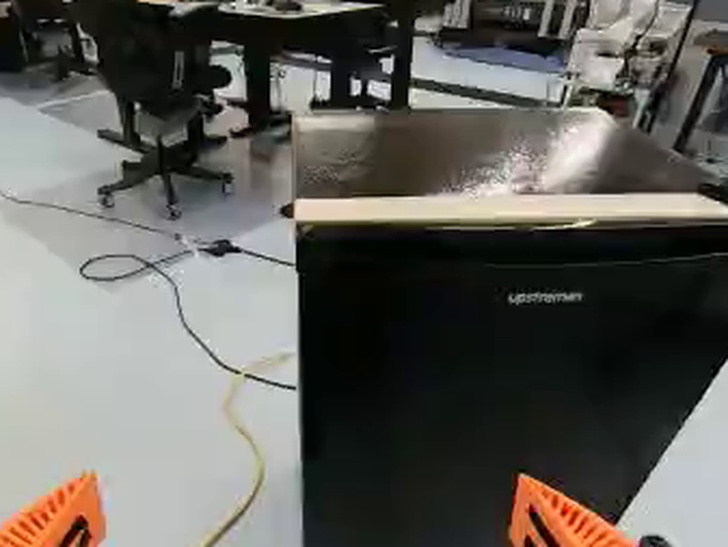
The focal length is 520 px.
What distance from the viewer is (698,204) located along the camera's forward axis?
21.80 inches

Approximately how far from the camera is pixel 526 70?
19.345ft

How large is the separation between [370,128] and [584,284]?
363 millimetres

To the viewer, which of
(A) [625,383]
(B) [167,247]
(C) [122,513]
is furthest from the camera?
(B) [167,247]

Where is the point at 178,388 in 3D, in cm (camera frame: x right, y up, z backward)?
(-52.5, -32.0, -138.3)

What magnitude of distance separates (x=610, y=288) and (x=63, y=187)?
112.49 inches

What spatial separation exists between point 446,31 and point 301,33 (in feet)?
17.09

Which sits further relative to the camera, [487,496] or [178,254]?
[178,254]

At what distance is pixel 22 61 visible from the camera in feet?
17.87

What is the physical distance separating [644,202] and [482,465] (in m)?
0.33

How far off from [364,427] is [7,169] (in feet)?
10.40

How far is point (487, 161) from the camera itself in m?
0.64

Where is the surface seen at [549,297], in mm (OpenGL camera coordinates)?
(172, -26, -509)

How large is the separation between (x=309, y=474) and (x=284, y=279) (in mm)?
1392

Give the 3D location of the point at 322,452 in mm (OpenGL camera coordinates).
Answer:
(-48, -212, -585)

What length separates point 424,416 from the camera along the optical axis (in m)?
0.57

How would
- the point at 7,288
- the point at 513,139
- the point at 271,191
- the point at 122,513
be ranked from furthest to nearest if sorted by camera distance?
the point at 271,191 > the point at 7,288 > the point at 122,513 > the point at 513,139

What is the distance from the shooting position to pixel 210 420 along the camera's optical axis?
1284mm

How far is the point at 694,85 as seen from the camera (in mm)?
3202

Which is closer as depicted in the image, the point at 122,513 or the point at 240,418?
the point at 122,513

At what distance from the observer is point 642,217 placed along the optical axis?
522mm

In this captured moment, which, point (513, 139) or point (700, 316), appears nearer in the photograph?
point (700, 316)

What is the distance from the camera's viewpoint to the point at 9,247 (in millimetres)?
2094
